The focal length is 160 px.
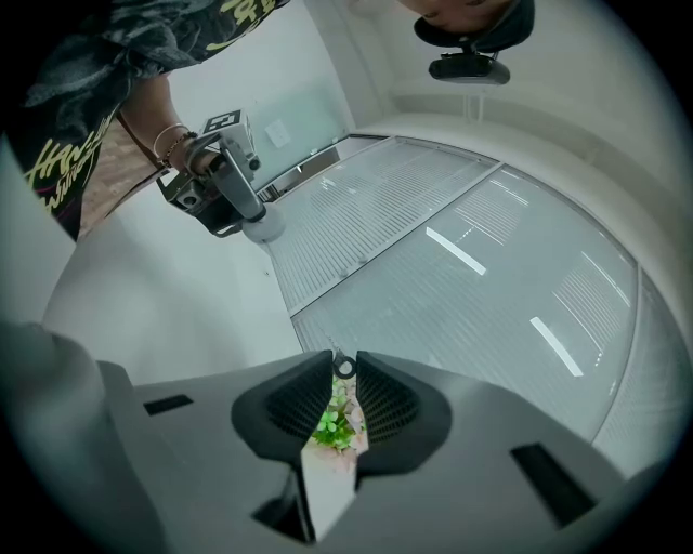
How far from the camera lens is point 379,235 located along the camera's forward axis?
700mm

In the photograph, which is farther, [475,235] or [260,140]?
[260,140]

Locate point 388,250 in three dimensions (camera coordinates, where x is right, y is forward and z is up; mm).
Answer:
(173, 638, 96)

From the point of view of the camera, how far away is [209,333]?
231 millimetres

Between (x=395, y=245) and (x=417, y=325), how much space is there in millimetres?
327

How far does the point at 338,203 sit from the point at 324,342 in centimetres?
79.6

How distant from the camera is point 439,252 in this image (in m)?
0.566

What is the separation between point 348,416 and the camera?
0.192 meters

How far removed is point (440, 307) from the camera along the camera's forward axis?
1.542 feet

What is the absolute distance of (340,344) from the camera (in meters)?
0.512

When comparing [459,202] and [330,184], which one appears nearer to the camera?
[459,202]

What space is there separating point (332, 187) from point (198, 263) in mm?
1043

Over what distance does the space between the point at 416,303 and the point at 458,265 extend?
0.217 metres

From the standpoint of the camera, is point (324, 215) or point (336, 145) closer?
point (324, 215)

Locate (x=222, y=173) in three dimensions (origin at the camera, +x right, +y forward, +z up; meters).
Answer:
(-0.140, 0.141, 0.115)

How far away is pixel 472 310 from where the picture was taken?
0.427 meters

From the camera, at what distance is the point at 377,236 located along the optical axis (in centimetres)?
69.9

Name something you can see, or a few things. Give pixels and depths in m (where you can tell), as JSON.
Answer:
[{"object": "small ring", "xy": [343, 367]}, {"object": "case", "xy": [263, 224], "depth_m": 0.162}]
